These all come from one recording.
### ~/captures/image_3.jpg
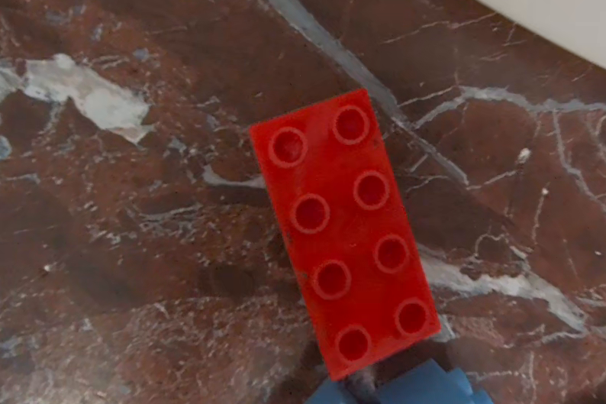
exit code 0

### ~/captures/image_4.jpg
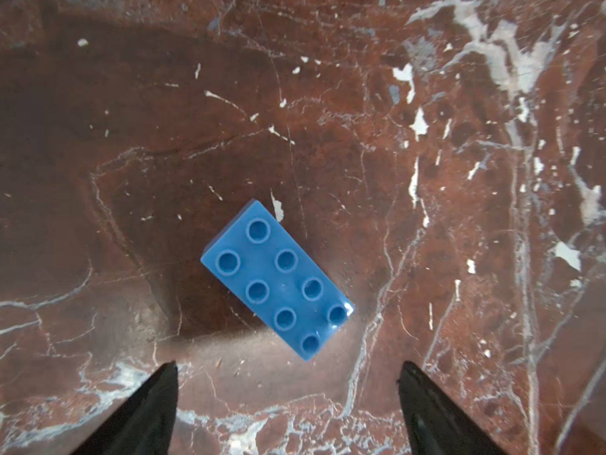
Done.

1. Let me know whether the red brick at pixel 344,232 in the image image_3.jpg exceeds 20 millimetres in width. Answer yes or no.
Yes
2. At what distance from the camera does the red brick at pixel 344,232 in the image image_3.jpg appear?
I'd say 132 millimetres.
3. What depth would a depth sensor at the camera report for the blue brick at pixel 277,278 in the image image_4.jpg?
The camera is 112 millimetres from the blue brick at pixel 277,278 in the image image_4.jpg.
